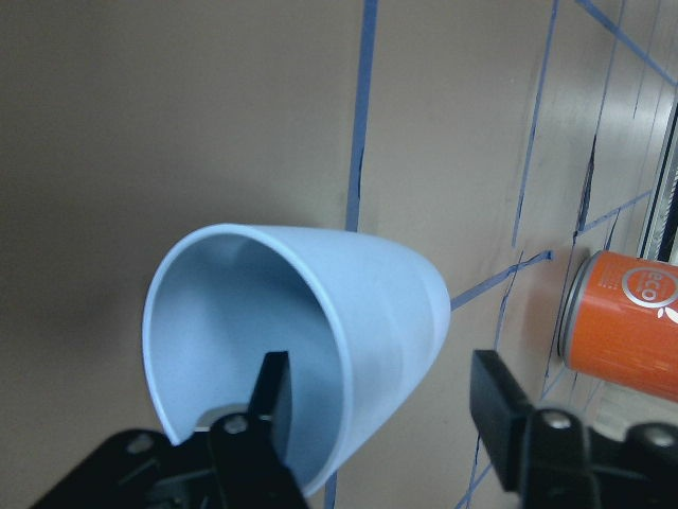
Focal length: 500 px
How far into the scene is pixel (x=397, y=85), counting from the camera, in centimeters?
Approximately 24 cm.

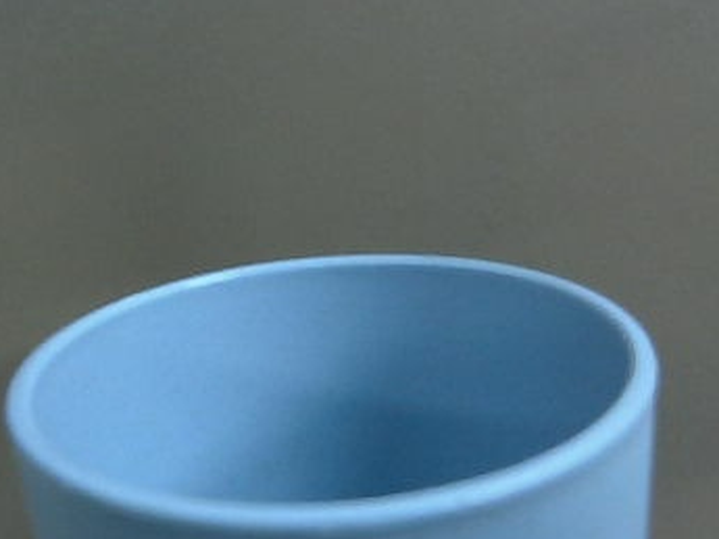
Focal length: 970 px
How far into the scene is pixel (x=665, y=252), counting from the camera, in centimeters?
Approximately 20 cm.

